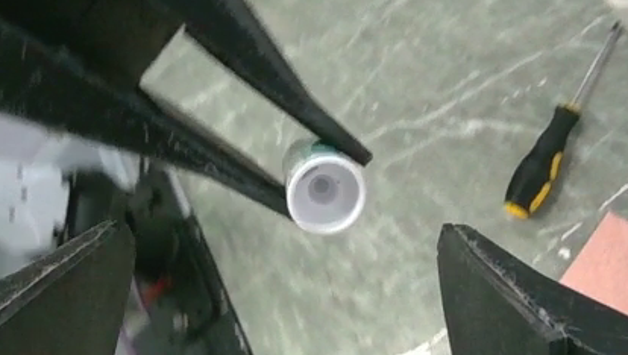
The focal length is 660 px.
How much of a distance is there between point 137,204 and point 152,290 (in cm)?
9.7

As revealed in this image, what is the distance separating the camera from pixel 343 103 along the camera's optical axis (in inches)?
23.31

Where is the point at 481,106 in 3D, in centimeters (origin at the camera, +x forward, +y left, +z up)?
(50.9, -13.0, 5.5)

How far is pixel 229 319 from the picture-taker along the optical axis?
1.942ft

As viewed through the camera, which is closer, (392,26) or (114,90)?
(114,90)

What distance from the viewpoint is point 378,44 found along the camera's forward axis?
23.17 inches

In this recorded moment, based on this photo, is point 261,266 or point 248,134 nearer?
point 261,266

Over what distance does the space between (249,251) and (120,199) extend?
12.4cm

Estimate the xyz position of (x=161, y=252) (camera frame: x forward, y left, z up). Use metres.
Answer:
(0.639, 0.148, -0.072)

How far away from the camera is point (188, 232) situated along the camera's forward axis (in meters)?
0.651

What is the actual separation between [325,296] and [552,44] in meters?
0.265

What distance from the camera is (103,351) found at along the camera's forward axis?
0.132 m

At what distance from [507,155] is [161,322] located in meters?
0.362

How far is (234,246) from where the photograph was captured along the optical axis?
61.9cm

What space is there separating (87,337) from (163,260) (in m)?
0.533

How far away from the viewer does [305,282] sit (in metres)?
0.557

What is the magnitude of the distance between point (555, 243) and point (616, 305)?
56 mm

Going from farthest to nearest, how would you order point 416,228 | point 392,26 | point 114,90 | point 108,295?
point 392,26 > point 416,228 > point 114,90 > point 108,295

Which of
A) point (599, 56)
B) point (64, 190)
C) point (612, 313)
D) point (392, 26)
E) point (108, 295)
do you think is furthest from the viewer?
point (392, 26)

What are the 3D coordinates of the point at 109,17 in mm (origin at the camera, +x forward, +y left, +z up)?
(182, 57, 45)

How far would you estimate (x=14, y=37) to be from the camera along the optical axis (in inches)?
5.56

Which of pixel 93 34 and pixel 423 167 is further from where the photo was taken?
pixel 423 167

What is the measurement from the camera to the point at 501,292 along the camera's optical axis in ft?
0.334
